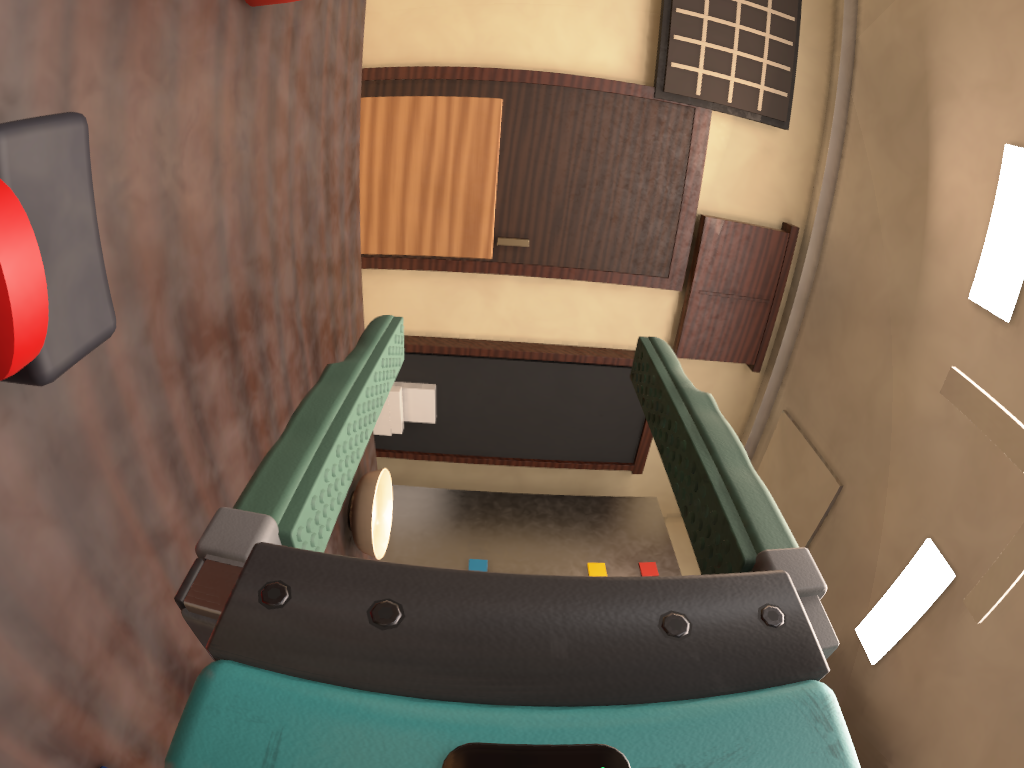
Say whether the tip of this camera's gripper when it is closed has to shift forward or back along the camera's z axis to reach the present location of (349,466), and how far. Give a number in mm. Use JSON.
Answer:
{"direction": "back", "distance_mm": 59}

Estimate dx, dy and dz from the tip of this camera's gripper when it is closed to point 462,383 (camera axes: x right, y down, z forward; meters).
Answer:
(-0.311, 0.010, 2.842)

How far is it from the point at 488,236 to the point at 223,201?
101.0 cm

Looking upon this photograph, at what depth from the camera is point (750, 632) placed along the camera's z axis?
0.176ft

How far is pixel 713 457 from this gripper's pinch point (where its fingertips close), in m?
0.082

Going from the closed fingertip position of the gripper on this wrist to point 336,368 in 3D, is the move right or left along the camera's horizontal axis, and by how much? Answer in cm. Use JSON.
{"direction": "left", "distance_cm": 5.0}

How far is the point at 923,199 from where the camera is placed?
1625 millimetres

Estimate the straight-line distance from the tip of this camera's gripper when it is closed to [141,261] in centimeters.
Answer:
23.8

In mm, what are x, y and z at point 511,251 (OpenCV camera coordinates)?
(-3, -733, 2613)

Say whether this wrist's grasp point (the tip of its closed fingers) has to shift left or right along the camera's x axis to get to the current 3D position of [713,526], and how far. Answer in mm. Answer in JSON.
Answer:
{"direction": "right", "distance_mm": 40}

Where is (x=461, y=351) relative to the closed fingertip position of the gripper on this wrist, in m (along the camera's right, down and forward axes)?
(-0.303, -0.180, 2.697)

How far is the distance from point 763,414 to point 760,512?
3541 millimetres

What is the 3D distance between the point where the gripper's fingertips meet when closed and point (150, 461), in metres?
0.252

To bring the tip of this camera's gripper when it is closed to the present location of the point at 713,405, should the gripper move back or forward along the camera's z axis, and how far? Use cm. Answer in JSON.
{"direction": "back", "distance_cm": 4.2}

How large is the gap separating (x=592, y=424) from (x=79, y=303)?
10.265 feet

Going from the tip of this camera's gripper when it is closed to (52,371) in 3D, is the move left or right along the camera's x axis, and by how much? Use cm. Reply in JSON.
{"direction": "left", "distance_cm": 17.4}

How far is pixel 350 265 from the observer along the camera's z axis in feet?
2.149

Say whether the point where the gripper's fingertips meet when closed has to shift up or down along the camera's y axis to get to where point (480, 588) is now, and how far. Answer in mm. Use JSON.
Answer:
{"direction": "down", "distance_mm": 40}

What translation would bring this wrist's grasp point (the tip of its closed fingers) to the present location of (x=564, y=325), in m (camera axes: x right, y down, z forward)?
(0.317, -0.343, 2.756)

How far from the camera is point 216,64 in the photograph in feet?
0.816
